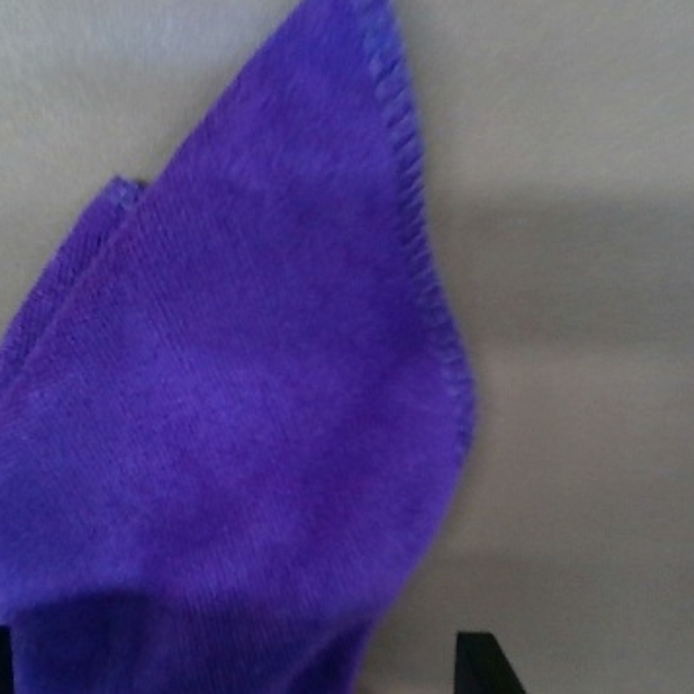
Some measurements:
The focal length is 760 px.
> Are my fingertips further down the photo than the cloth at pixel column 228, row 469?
Yes.
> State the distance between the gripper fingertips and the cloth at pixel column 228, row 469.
About 4.2 centimetres.
